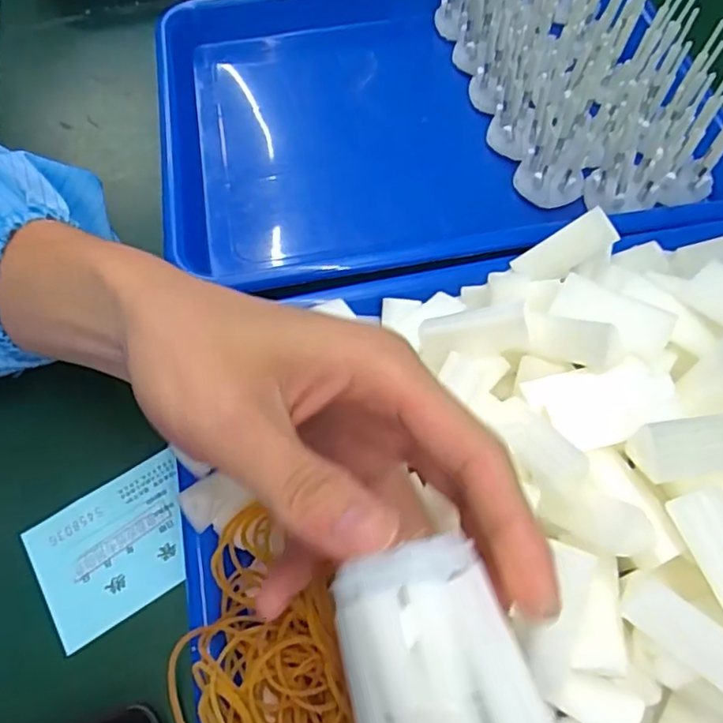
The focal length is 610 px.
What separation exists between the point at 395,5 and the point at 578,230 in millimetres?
262

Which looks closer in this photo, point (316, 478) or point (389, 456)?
point (316, 478)

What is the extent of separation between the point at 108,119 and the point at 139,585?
446 millimetres

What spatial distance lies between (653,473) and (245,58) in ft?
1.29

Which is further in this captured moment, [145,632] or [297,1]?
[297,1]

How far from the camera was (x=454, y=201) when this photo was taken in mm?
377

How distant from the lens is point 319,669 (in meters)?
0.22

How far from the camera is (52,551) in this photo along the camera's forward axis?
0.27m

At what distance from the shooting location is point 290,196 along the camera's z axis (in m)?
0.38

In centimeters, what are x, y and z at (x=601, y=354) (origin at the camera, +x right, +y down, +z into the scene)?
(9.3, -0.3, 24.5)

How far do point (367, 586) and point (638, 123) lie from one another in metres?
0.33

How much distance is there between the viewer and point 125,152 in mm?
574

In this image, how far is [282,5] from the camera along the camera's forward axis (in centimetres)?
42.5

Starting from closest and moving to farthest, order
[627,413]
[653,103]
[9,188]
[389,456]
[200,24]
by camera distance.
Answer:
[389,456], [627,413], [9,188], [653,103], [200,24]

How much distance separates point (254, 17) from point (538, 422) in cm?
36.1

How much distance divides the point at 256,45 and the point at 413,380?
360mm

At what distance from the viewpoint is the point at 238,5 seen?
0.42m

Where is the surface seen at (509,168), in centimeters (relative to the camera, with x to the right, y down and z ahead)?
(9.0, -11.9, 37.8)

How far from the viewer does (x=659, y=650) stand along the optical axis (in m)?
0.21

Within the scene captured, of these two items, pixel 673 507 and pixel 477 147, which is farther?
pixel 477 147

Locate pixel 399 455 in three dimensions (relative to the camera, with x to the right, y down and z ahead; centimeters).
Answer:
(1.3, 3.2, 21.1)

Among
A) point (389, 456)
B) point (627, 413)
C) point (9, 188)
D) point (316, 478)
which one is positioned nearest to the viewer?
point (316, 478)

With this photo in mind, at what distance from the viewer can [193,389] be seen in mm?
175
